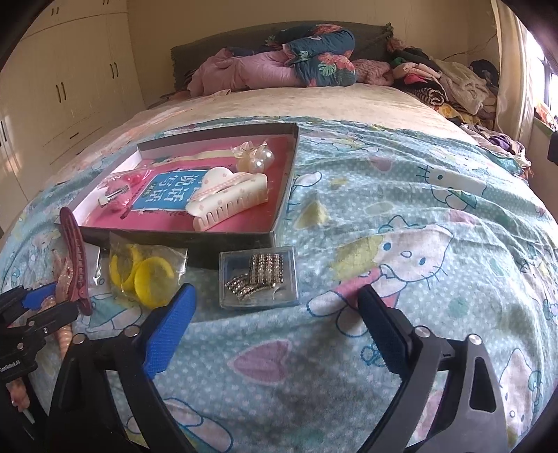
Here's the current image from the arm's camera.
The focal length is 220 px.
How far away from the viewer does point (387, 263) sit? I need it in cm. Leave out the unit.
12.6

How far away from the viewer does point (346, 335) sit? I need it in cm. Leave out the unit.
10.2

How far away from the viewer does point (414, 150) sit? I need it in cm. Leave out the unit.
26.8

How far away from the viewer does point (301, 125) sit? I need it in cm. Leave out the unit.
37.8

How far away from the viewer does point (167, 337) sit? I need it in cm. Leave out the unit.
7.4

